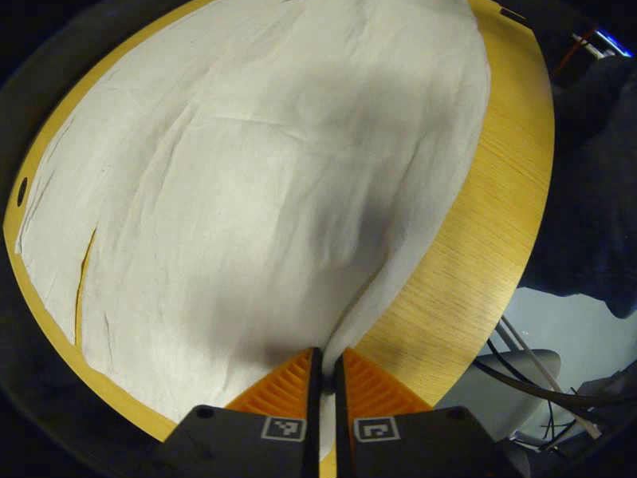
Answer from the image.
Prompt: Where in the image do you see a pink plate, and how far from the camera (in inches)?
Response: not in the image

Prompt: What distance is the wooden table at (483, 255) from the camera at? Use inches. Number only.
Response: 4.8

